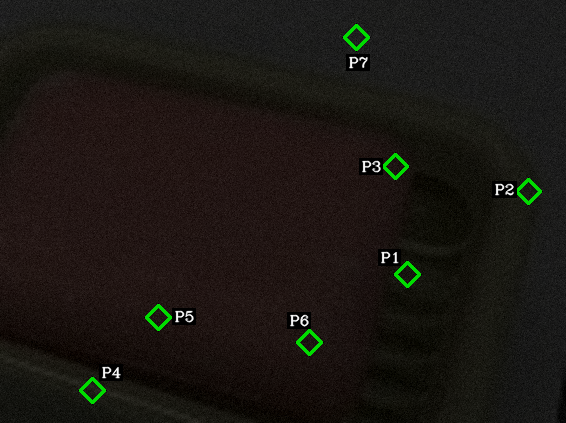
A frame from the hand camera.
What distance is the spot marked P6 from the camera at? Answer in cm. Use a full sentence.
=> Relative to the camera, the spot marked P6 sits at a depth of 15 centimetres.
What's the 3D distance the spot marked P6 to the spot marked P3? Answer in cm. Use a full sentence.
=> As the crow flies, the spot marked P6 to the spot marked P3 is 4 centimetres.
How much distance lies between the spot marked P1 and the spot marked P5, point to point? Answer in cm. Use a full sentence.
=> A string stretched from the spot marked P1 to the spot marked P5 would measure 6 centimetres.
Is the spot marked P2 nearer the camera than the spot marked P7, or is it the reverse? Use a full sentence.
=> Of the two, the spot marked P2 and the spot marked P7, the one nearest the camera is the spot marked P2.
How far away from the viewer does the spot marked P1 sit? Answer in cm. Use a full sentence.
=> From where the picture was taken, the spot marked P1 is about 19 centimetres away.
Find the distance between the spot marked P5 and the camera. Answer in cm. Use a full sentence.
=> Relative to the camera, the spot marked P5 sits at a depth of 16 centimetres.
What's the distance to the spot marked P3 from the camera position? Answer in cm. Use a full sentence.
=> The estimated depth of the spot marked P3 from the camera is 17 centimetres.
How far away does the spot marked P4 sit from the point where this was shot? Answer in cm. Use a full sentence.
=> The distance between the camera and the spot marked P4 comes out to 16 centimetres.
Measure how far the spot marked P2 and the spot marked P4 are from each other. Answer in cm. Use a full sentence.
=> distance from the spot marked P2 to the spot marked P4 is roughly 9 centimetres
